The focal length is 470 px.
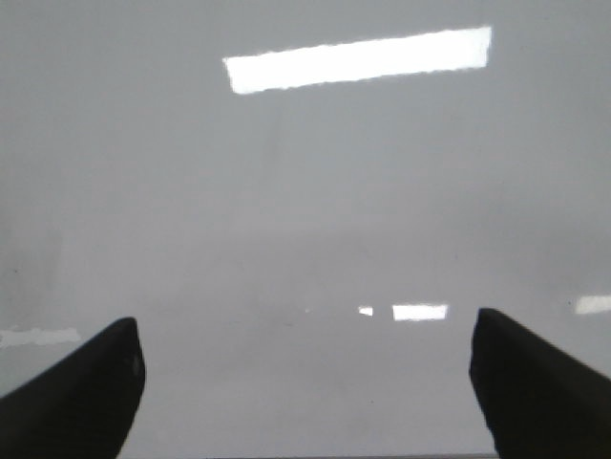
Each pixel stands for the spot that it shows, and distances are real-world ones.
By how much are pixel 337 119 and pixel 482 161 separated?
106 millimetres

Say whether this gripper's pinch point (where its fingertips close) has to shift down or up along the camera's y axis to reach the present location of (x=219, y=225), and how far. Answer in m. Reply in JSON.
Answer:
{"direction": "up", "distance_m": 0.028}

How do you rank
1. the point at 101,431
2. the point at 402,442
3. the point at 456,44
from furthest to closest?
the point at 456,44
the point at 402,442
the point at 101,431

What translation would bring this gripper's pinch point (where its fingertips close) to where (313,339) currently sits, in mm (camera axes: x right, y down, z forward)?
(2, 51, 205)

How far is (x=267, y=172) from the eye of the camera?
1.102ft

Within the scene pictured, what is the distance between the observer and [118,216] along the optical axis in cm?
34.0

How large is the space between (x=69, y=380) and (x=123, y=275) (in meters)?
0.266

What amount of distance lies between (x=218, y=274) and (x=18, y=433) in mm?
264

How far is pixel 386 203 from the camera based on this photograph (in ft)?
1.077

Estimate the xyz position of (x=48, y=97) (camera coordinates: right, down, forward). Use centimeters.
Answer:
(-19.5, -9.1, 35.3)

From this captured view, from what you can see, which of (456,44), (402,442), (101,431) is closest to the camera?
(101,431)

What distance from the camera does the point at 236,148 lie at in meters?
0.339

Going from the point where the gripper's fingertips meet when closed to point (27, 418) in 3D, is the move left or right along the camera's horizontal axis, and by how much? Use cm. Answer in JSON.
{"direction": "left", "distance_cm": 4.4}

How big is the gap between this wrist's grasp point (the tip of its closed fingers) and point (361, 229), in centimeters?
21.5

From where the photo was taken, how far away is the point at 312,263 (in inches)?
12.88

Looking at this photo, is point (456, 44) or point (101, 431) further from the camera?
point (456, 44)

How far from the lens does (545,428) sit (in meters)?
0.085

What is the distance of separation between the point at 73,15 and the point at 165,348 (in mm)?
258

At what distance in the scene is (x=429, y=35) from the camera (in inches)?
13.29

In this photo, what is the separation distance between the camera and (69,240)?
34.1cm

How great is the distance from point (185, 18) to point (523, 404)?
1.132 feet

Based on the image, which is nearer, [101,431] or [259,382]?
[101,431]

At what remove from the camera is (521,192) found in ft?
1.062

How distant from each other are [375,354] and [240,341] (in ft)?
0.307

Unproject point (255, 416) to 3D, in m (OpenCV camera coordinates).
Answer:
(-0.037, 0.133, 0.319)

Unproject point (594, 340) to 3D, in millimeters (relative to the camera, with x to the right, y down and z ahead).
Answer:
(188, 80, 312)

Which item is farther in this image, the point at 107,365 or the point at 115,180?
the point at 115,180
